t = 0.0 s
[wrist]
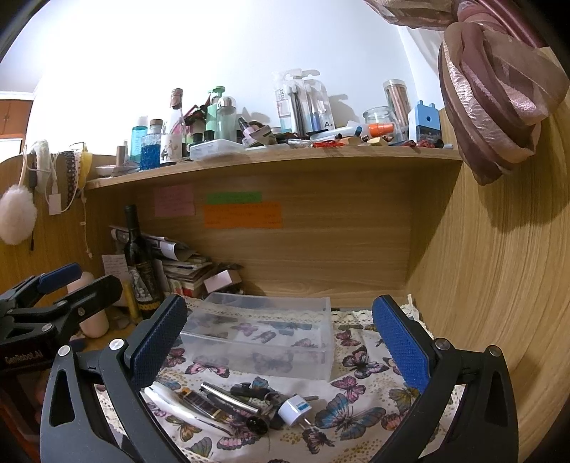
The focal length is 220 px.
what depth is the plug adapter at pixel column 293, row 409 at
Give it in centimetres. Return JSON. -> {"answer_cm": 20.9}
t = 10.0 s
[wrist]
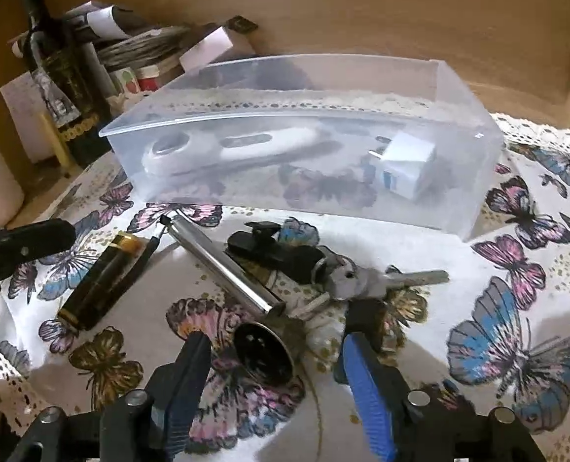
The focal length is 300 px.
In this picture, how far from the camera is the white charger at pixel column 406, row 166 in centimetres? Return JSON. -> {"answer_cm": 15.2}
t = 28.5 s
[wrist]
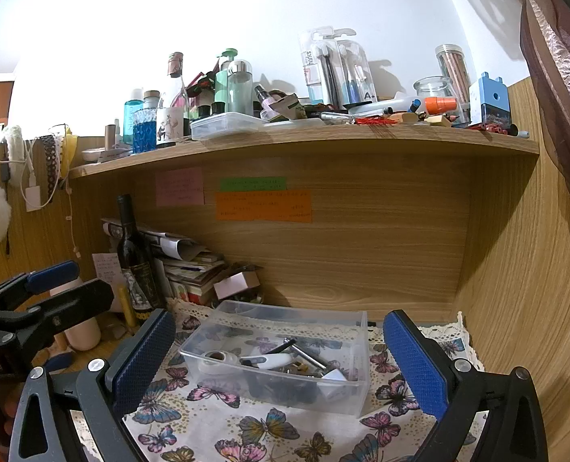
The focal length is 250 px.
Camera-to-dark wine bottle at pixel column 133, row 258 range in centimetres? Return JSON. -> {"answer_cm": 39.1}
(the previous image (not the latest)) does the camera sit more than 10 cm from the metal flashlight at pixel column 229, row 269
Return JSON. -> {"answer": true}
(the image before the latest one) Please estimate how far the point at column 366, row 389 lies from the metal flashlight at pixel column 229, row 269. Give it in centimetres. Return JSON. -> {"answer_cm": 10.1}
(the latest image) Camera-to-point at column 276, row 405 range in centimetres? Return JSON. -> {"answer_cm": 27.8}
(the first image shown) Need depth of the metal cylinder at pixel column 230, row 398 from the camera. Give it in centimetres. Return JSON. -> {"answer_cm": 25.3}
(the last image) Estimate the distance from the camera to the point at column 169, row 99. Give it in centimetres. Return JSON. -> {"answer_cm": 31.6}
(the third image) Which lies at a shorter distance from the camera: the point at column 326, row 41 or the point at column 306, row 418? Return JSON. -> {"answer": "point at column 306, row 418"}
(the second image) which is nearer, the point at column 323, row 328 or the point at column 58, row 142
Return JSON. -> {"answer": "point at column 323, row 328"}
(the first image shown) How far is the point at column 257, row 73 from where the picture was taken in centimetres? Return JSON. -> {"answer_cm": 46.4}
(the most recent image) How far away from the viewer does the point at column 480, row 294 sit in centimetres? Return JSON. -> {"answer_cm": 31.0}
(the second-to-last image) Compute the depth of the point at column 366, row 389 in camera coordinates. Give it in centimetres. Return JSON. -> {"answer_cm": 8.3}
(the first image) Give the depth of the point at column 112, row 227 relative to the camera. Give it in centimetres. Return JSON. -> {"answer_cm": 46.7}
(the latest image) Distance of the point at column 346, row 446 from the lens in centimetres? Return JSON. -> {"answer_cm": 20.6}
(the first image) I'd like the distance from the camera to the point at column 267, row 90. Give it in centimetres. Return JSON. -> {"answer_cm": 47.2}
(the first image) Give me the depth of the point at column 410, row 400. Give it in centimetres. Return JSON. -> {"answer_cm": 20.8}
